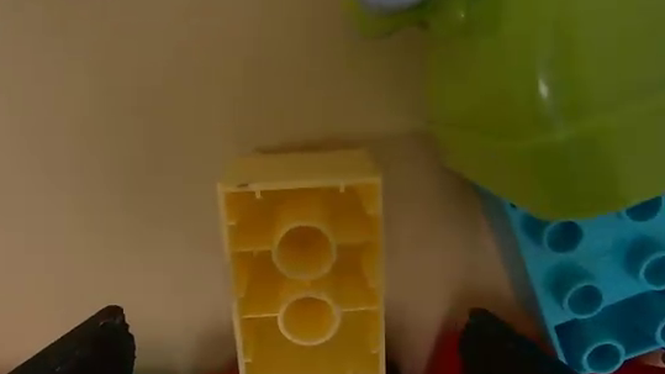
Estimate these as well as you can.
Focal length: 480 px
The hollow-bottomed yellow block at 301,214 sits 2.4 cm from the gripper's fingertips.
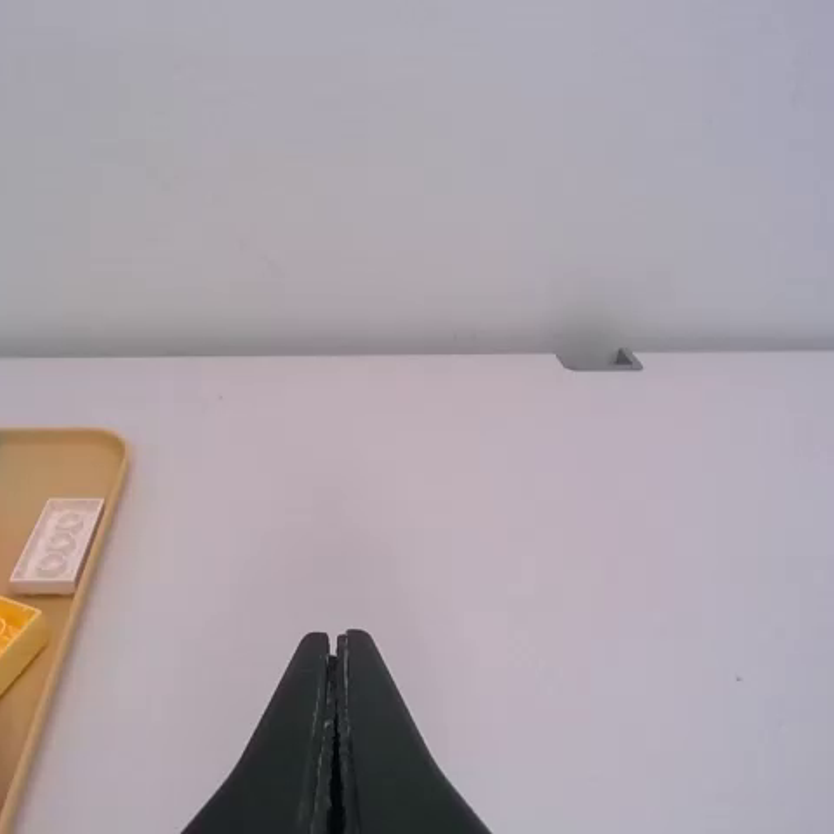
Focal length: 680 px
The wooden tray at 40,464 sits 38.4 cm from the gripper's fingertips.
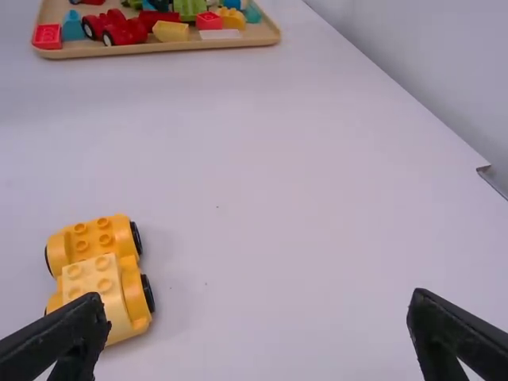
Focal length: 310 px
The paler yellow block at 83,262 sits 15.0 cm from the gripper's fingertips.
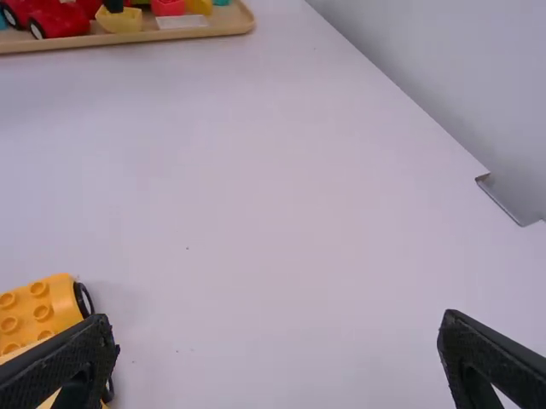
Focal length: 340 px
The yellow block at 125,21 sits 44.7 cm from the gripper's fingertips.
